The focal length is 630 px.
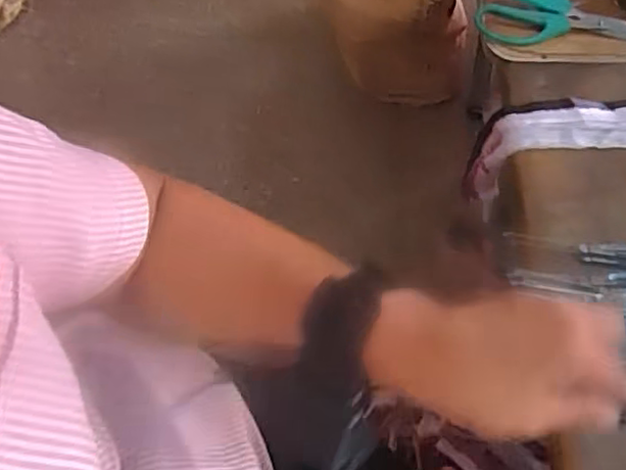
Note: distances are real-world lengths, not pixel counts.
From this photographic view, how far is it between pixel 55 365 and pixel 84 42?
58.07 inches

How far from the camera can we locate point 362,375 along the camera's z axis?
33.2 cm

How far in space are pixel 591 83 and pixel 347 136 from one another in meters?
0.83

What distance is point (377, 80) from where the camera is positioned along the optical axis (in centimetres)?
132.0

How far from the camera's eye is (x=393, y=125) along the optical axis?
4.374 ft

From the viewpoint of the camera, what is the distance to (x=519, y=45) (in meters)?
0.59

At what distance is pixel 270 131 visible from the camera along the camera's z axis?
138.0 cm

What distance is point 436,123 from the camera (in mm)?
1303

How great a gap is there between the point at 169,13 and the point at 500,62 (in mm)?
1192

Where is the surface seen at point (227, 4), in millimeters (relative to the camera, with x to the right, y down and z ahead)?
(-208, -573, 1559)

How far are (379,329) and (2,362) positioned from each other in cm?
15.9

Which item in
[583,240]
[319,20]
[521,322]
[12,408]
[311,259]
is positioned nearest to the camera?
[12,408]

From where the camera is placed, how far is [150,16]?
159.2cm

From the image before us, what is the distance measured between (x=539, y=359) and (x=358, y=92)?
3.648 ft

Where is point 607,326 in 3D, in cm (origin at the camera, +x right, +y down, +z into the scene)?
(16.0, 5.1, 32.9)

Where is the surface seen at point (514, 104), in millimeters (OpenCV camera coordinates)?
(190, -122, 559)

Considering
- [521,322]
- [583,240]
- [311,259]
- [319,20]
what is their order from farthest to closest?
[319,20] → [583,240] → [311,259] → [521,322]

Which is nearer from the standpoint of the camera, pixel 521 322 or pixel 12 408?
pixel 12 408

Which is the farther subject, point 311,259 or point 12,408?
point 311,259

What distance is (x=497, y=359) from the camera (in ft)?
1.03

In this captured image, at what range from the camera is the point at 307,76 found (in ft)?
4.50

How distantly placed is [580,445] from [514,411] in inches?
5.86
